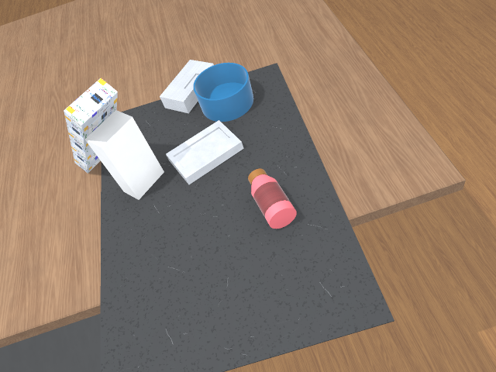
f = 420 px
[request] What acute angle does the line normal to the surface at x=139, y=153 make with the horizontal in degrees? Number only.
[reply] 0
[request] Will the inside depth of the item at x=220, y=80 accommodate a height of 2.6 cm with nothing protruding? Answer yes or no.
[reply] yes
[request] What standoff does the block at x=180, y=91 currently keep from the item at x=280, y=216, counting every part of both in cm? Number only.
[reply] 23.6
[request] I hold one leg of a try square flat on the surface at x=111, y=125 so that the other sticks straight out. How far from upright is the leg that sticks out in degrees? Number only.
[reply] 0
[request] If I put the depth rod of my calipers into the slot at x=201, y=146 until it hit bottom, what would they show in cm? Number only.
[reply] 0.4
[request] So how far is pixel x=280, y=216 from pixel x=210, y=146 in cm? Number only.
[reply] 20.9
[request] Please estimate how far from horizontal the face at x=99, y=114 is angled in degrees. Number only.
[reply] 55
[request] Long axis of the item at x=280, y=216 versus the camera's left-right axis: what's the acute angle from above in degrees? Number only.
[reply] 66
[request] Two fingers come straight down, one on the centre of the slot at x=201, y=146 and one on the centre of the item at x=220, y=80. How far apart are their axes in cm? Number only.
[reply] 13.1
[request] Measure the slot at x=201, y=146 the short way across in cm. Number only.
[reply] 3.7
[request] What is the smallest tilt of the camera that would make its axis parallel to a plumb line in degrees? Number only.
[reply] 39
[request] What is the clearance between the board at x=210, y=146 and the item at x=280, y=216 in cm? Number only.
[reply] 8.0
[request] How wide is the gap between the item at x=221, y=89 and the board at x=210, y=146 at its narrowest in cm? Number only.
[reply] 1.3
